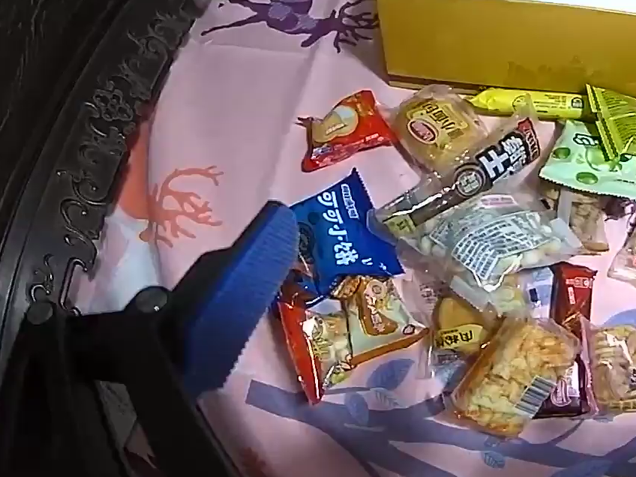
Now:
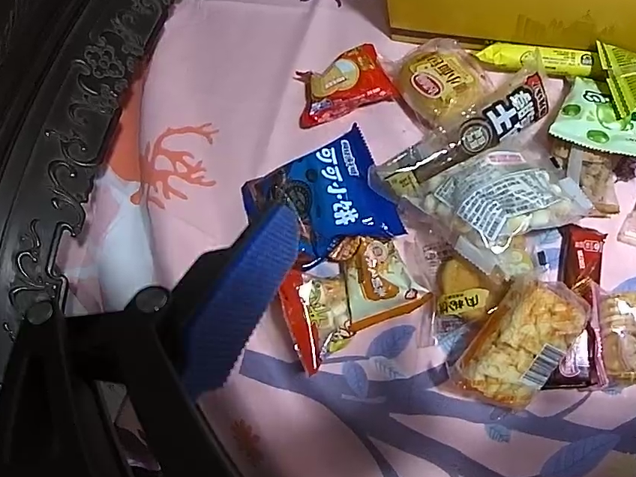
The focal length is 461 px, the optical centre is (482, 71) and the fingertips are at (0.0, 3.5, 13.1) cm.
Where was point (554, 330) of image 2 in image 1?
[543, 362]
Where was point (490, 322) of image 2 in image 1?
[484, 356]
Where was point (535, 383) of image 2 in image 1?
[527, 412]
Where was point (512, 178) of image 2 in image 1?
[503, 221]
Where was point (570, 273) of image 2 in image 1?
[560, 309]
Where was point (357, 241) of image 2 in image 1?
[357, 280]
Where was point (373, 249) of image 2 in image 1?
[373, 287]
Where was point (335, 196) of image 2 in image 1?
[336, 237]
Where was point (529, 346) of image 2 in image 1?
[519, 378]
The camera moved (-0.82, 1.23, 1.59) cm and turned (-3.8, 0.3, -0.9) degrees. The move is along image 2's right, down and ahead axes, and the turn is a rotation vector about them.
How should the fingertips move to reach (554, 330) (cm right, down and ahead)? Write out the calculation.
In image 1: (543, 362)
Lens distortion: large, but it mostly cancels out here
Corrected for the turn = (543, 362) rotated by (3.8, -0.3, 0.9) degrees = (534, 322)
Shift in x = 534 - 554 = -20 px
Pixels from centre = 534 - 482 = 52 px
Depth = (focal length * move right - pixels from centre * move ahead) / shift = (461 * (-0.82) - 52 * 1.59) / (-20) = (-378.02 - 82.68) / (-20) = -460.7 / (-20) = 23.0 cm
Right of the camera ≈ 4.1 cm
Down from the camera ≈ 14.6 cm
Offset = (right, down, depth) - fingertips = (4.1, 14.6, 23.0) - (0.0, 3.5, 13.1) = (4.1, 11.1, 9.9) cm
Would closing now pinch that exact spot? no
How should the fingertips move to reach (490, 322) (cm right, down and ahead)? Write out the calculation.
In image 1: (484, 356)
Lens distortion: too large to triangulate
Depth by eye ≈ 24.8 cm
Right of the camera ≈ 0.5 cm
Down from the camera ≈ 15.1 cm
Offset = (right, down, depth) - fingertips = (0.5, 15.1, 24.8) - (0.0, 3.5, 13.1) = (0.5, 11.6, 11.7) cm
Would closing now pinch that exact spot? no
